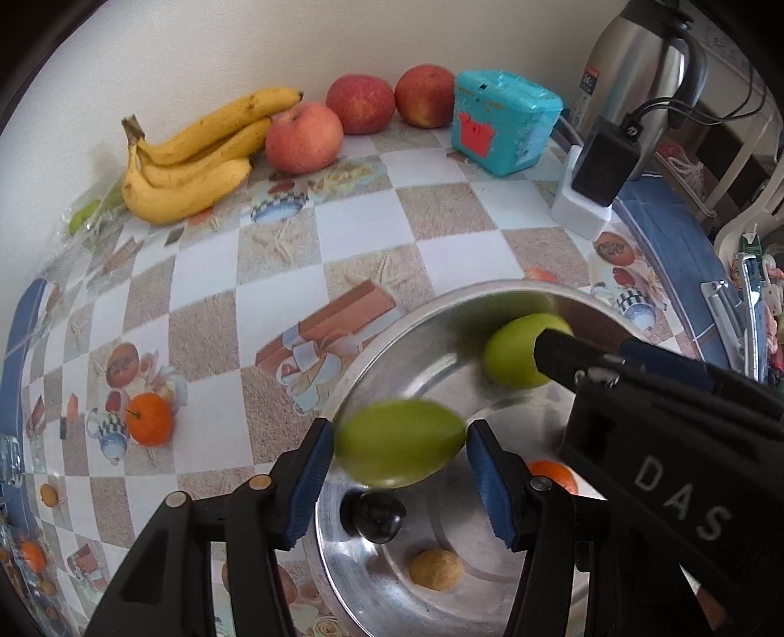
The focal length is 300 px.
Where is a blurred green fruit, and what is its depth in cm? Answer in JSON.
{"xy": [400, 443], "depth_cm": 9.7}
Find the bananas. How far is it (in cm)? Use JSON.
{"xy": [192, 167], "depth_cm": 21.9}
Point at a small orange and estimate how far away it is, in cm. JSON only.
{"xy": [149, 418], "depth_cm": 13.8}
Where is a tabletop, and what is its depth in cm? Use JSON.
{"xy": [441, 206], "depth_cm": 21.8}
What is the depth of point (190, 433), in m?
0.16
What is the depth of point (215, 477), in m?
0.15
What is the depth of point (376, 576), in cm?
12.4
